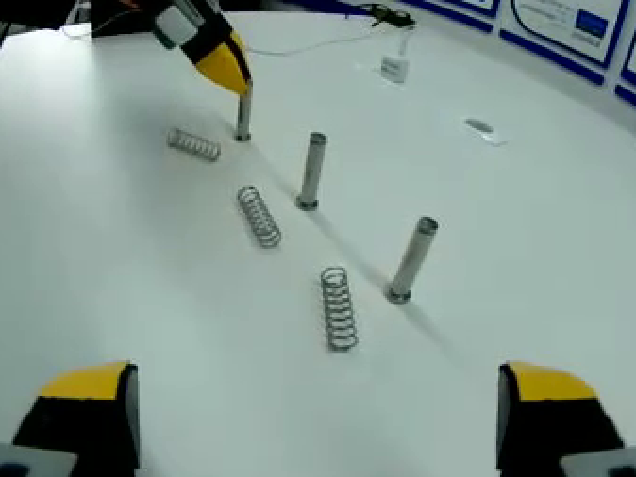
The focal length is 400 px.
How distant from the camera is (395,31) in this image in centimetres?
96.9

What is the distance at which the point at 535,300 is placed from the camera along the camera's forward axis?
254 millimetres

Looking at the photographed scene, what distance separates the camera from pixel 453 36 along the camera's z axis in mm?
2182

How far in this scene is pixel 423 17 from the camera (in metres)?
2.31

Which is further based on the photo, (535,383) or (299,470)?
(299,470)

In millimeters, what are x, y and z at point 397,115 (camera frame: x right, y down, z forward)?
(98, -149, 464)

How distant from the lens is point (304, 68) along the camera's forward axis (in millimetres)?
551

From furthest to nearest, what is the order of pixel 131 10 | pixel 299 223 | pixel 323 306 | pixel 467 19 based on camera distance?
pixel 467 19, pixel 131 10, pixel 299 223, pixel 323 306

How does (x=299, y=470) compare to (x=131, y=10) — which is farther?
(x=131, y=10)

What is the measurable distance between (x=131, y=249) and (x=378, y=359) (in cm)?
16.0

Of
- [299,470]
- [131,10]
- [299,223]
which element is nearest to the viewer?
[299,470]

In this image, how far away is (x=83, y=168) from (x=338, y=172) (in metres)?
0.22

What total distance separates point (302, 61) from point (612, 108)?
1851 mm

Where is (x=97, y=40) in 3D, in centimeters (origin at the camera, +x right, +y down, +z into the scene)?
(-39.5, -33.6, 56.1)

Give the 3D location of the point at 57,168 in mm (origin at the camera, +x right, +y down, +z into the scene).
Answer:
(-215, -50, 275)

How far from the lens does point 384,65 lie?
56.1 cm

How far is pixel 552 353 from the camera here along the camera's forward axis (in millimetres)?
218

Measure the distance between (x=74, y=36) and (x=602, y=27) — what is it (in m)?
2.19

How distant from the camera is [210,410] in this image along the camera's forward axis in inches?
6.54

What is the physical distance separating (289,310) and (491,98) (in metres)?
0.58

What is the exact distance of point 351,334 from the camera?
203 mm

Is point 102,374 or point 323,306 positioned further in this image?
point 323,306

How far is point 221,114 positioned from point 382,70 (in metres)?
0.29
